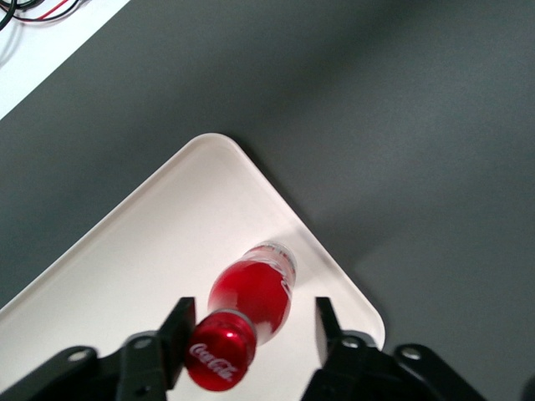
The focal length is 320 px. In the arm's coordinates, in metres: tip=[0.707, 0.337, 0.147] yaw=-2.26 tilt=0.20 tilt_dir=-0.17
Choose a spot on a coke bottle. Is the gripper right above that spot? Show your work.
Coke bottle: pixel (252, 306)
Where the gripper would land: (251, 311)
Offset right in the picture ≈ -0.002 m
Offset up in the picture ≈ -0.001 m
Picture right, in the arm's axes = (cos(yaw), sin(yaw)) = (cos(-2.26), sin(-2.26)) = (-0.636, -0.772)
Picture up, in the arm's axes = (-sin(yaw), cos(yaw)) = (0.772, -0.636)
Move = offset right * picture right + offset up * picture up = -0.002 * (-0.636, -0.772) + (-0.001) * (0.772, -0.636) = (0.001, 0.002) m
Target = tip + move = (0.707, 0.337) + (0.001, 0.002) = (0.708, 0.339) m
Distance to move = sqrt(0.001^2 + 0.002^2) = 0.002 m
Lined up (within 0.02 m)? 0.002 < 0.02, so yes
